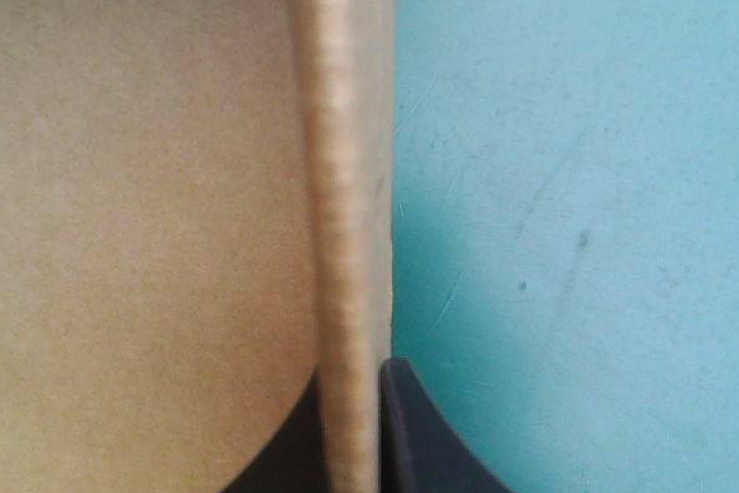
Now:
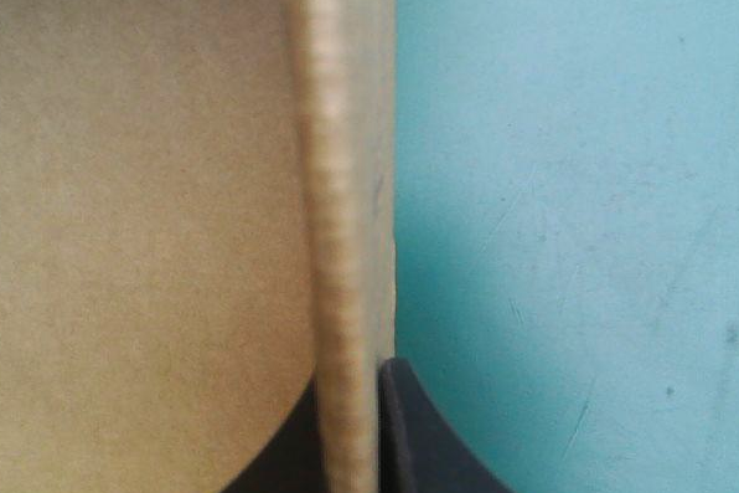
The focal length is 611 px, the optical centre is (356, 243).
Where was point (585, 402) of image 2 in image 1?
[451, 291]
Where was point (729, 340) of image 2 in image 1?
[580, 245]
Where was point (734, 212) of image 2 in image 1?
[601, 133]
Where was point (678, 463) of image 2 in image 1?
[522, 347]
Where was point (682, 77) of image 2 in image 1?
[574, 5]
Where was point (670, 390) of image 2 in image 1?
[523, 284]
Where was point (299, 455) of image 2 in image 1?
on the gripper
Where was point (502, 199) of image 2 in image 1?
[402, 106]
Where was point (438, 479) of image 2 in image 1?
on the gripper
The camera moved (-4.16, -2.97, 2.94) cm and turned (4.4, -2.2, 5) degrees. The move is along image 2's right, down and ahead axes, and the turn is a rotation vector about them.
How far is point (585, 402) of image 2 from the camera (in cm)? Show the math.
Match in image 1: (451, 291)
Lens distortion: small
Without the rotation = (451, 291) rotated by (-4.4, 2.2, -5) degrees = (482, 329)
Disparity in x = 482 − 585 = -103 px
Pixels from centre = 482 − 356 = 126 px
Depth = (focal length × move right − pixels from centre × move ahead) / disparity = (611 × (-4.16) − 126 × 2.94) / (-103) = (-2541.76 − 370.44) / (-103) = -2912.2 / (-103) = 28.3 cm
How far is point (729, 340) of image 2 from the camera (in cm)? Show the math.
Match in image 1: (580, 245)
Lens distortion: small
Without the rotation = (580, 245) rotated by (-4.4, 2.2, -5) degrees = (609, 271)
Disparity in x = 609 − 729 = -120 px
Pixels from centre = 609 − 356 = 253 px
Depth = (focal length × move right − pixels from centre × move ahead) / disparity = (611 × (-4.16) − 253 × 2.94) / (-120) = (-2541.76 − 743.82) / (-120) = -3285.58 / (-120) = 27.4 cm
